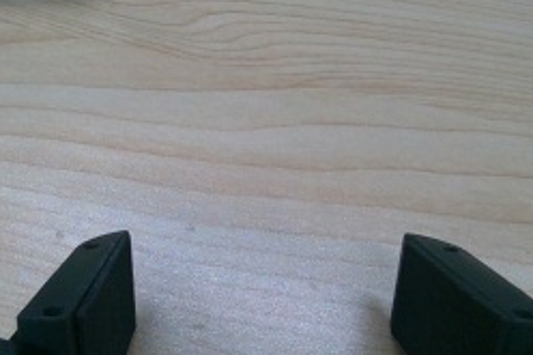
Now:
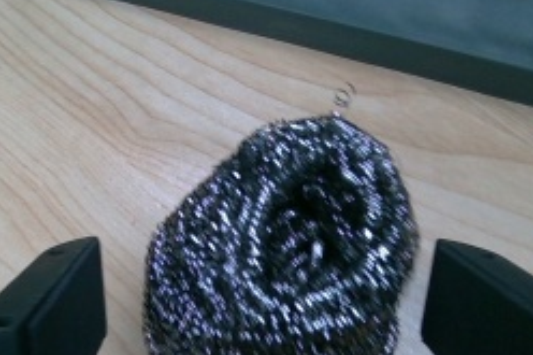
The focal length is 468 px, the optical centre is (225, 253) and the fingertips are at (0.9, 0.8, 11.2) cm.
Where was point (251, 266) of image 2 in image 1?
out of view
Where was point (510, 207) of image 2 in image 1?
[3, 80]
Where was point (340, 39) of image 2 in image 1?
out of view
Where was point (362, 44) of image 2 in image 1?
out of view
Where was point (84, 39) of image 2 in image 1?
out of view
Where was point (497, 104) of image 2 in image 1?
out of view
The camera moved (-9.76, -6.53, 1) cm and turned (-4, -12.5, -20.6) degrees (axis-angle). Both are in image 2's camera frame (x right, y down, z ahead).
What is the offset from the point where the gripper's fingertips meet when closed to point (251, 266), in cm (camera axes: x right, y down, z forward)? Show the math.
Match in image 1: out of view, so can't triangulate
Depth ≈ 7.8 cm
Right of the camera = (x − centre x) × depth ÷ focal length = (251 − 225) × 7.8 ÷ 468 = 0.4 cm
Down from the camera = (y − centre y) × depth ÷ focal length = (266 − 253) × 7.8 ÷ 468 = 0.2 cm
Offset = (right, down, depth) − fingertips = (0.4, 0.2, 7.8) − (0.9, 0.8, 11.2) = (-0.5, -0.6, -3.4) cm
Is that point where the fingertips would close? maybe
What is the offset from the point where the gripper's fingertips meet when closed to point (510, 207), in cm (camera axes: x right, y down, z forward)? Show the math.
Match in image 1: (3, 80)
Lens distortion: small
Without the rotation = (3, 80) rotated by (4, 12.5, 20.6) degrees = (187, 6)
Shift in x = 187 − 510 = -323 px
Pixels from centre = 187 − 225 = -38 px
Depth = (focal length × move right − pixels from centre × move ahead) ÷ shift = (468 × (-9.76) − (-38) × 1) ÷ (-323) = (-4567.68 − (-38)) ÷ (-323) = -4529.68 ÷ (-323) = 14.0 cm
Right of the camera = (x − centre x) × depth ÷ focal length = (510 − 225) × 14.0 ÷ 468 = 8.5 cm
Down from the camera = (y − centre y) × depth ÷ focal length = (207 − 253) × 14.0 ÷ 468 = -1.4 cm
Offset = (right, down, depth) − fingertips = (8.5, -1.4, 14.0) − (0.9, 0.8, 11.2) = (7.6, -2.2, 2.8) cm
Is that point where the fingertips would close? no
